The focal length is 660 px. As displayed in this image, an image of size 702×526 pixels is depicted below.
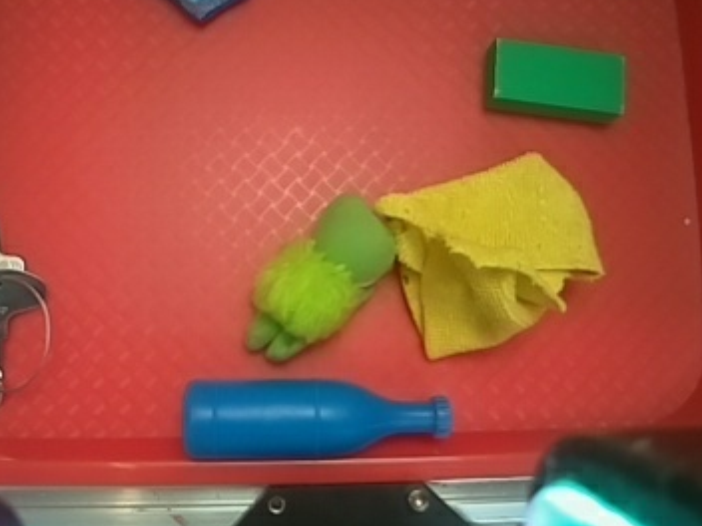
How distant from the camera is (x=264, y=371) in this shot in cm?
28.6

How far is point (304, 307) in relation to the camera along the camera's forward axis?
0.269m

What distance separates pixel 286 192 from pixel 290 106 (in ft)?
0.131

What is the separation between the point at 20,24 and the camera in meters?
0.294

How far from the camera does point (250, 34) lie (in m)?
0.305

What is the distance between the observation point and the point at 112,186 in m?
0.291

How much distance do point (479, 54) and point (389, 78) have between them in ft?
0.147

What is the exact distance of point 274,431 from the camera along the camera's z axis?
0.855 ft

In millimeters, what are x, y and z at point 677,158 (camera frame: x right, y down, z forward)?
(156, -50, 324)

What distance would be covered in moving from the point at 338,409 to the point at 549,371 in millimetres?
102

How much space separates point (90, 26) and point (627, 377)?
29.5 centimetres

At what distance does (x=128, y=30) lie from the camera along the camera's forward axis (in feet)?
0.982

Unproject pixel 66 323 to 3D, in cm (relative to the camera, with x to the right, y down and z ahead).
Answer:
(-12.5, 2.6, 27.9)

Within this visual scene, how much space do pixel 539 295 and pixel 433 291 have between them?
44mm

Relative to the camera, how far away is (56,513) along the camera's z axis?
0.271 m

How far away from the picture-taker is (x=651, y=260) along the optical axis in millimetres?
315

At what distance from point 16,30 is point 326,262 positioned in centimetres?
18.1

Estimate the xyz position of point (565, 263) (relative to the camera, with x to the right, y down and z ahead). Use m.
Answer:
(0.091, 0.000, 0.287)
